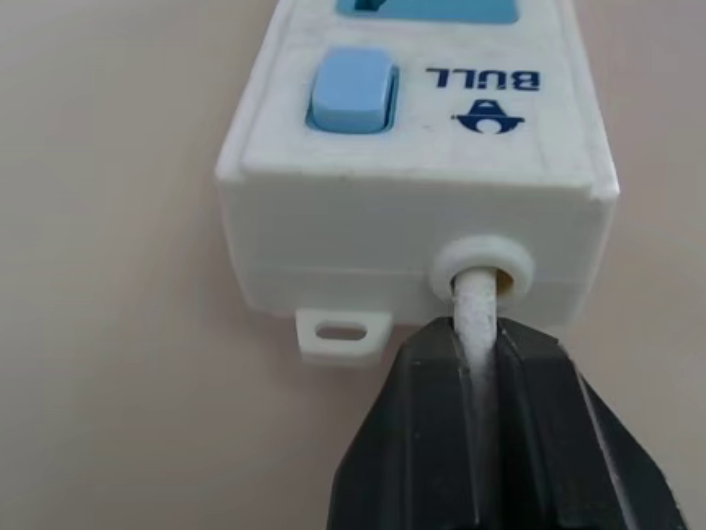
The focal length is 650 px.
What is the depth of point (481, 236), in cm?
9.9
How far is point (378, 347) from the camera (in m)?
0.11
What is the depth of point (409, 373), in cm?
8.2
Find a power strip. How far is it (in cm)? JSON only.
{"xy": [415, 141], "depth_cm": 9.7}
